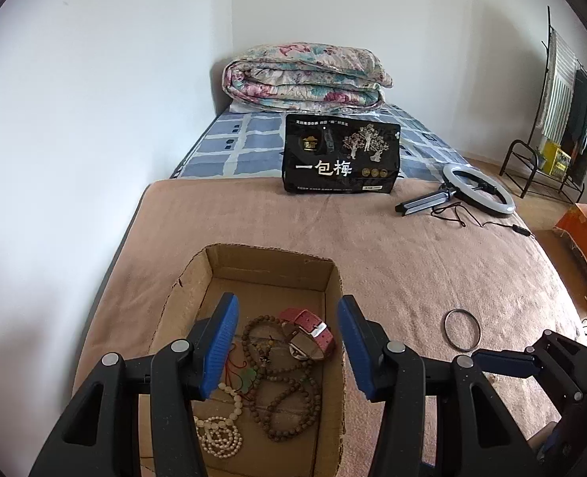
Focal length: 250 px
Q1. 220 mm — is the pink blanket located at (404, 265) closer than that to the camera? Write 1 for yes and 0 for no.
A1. 0

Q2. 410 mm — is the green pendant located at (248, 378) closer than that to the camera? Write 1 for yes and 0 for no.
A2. 1

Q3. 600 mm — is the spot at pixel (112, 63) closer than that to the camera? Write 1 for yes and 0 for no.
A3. 1

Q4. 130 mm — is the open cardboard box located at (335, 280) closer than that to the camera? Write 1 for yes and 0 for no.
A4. 0

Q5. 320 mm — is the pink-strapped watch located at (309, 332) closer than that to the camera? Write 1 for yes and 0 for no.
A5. 1

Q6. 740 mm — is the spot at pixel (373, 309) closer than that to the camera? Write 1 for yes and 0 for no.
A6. 1

